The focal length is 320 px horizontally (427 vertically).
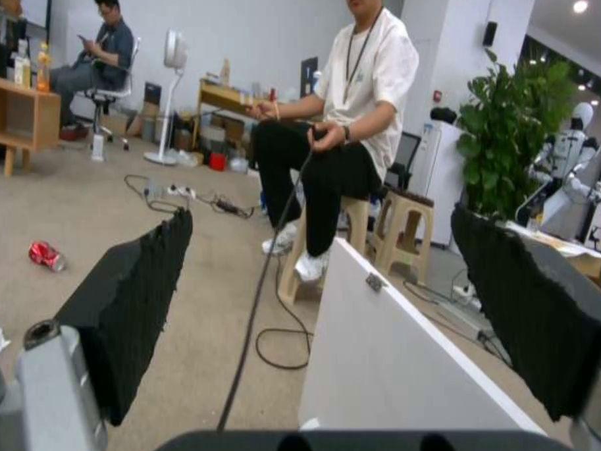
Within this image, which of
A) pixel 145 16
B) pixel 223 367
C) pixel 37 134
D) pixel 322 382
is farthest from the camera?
pixel 145 16

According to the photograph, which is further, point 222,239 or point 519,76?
point 519,76

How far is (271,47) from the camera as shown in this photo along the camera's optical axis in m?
4.861

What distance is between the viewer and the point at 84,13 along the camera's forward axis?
4166 millimetres

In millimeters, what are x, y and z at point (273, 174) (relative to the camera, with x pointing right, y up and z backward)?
(-127, 186, -1517)

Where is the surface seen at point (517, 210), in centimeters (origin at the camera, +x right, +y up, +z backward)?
(236.0, 12.6, -346.8)

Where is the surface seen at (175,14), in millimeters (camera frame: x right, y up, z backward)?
(-1756, 2226, -4426)

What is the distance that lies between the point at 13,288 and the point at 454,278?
2.800 metres

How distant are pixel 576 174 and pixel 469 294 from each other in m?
2.009

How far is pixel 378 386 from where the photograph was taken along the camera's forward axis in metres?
0.589

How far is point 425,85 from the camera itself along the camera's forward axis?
3.824m

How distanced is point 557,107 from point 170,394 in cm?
447.5

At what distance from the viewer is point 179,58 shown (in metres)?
3.143

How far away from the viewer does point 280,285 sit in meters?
1.527

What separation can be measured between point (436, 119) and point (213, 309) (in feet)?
11.085

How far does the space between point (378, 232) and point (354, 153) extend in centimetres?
138.7

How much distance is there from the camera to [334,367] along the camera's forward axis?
72.9 cm

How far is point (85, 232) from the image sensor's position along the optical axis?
1.500 meters

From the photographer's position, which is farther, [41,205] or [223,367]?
[41,205]

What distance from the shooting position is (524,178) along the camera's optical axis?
3539mm

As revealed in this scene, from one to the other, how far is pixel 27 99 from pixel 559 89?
4.978 meters

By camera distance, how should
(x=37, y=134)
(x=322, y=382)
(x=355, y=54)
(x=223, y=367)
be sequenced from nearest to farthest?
1. (x=322, y=382)
2. (x=223, y=367)
3. (x=355, y=54)
4. (x=37, y=134)
